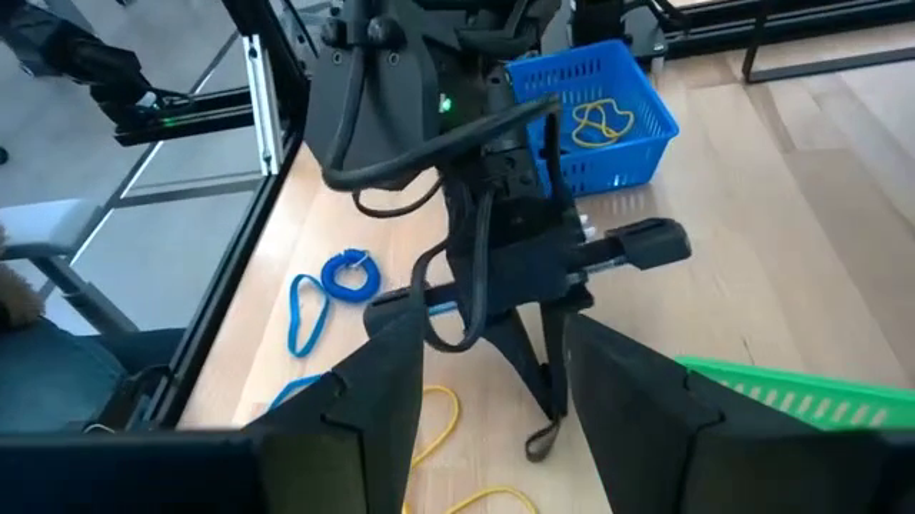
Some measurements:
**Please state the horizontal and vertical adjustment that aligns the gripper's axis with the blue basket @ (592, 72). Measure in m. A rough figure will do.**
Right: 0.12 metres, up: 0.06 metres

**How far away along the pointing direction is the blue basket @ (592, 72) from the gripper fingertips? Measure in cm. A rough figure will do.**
39 centimetres

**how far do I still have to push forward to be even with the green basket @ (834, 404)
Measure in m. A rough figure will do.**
0.08 metres

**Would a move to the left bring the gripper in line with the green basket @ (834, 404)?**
Nope

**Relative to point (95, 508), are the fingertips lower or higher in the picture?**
Higher

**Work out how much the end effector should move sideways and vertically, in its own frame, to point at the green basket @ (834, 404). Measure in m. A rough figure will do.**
Right: 0.17 metres, down: 0.09 metres

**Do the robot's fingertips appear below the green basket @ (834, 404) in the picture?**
Nope

